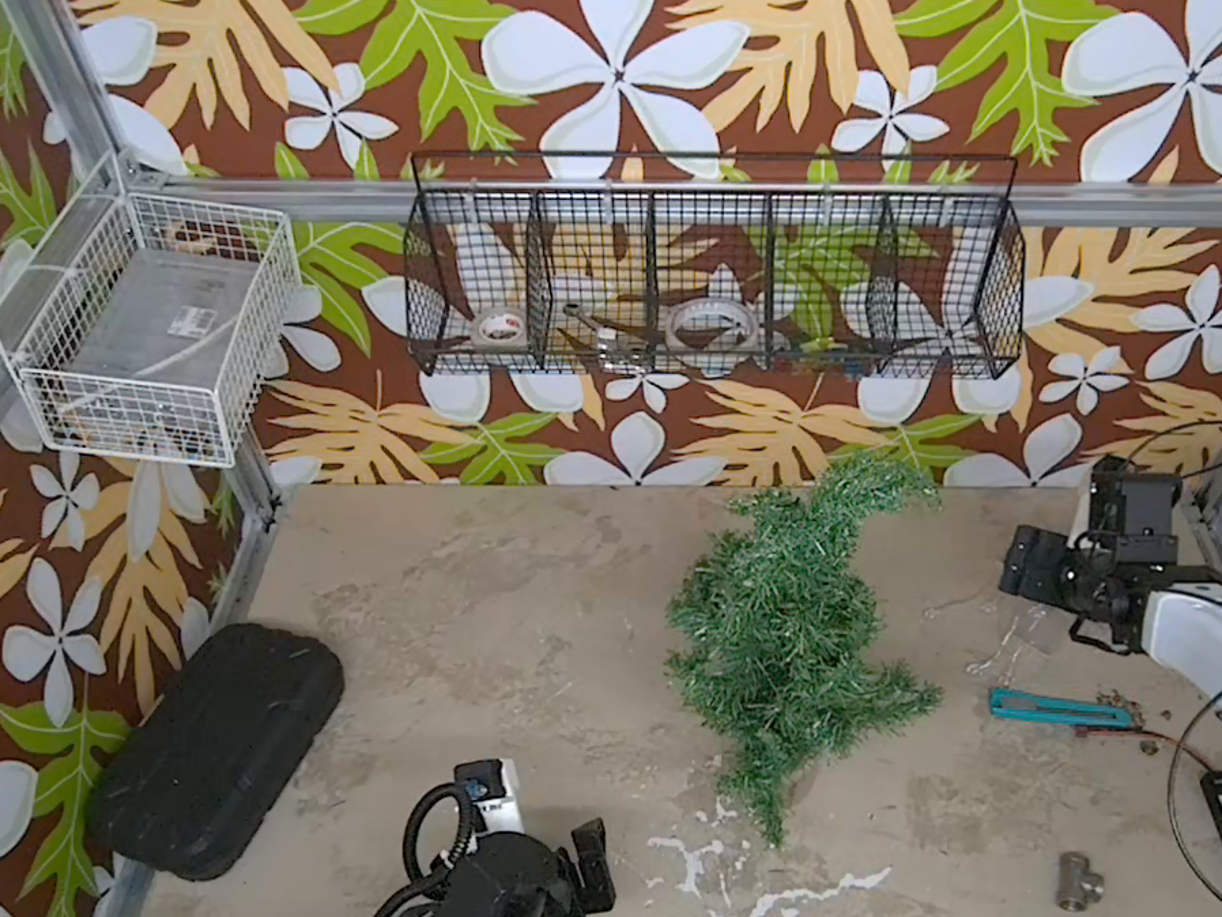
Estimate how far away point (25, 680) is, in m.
0.824
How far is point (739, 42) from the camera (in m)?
0.854
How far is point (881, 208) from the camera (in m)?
0.936
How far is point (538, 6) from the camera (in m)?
0.828
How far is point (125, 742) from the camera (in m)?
0.948
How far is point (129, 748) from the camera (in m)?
0.941
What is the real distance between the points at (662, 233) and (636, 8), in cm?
19.4
